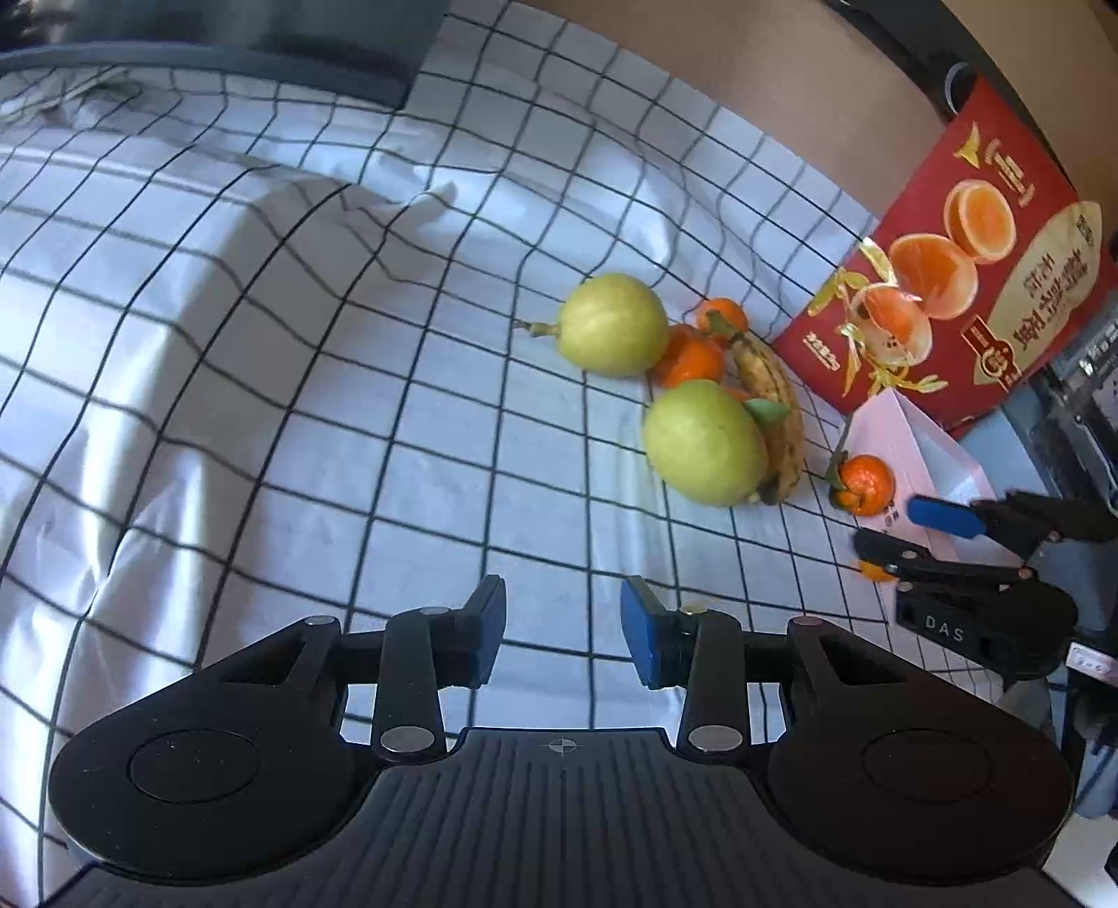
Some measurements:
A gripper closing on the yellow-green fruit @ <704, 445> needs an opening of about seven centimetres.
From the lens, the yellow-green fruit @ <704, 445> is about twenty-four centimetres away.
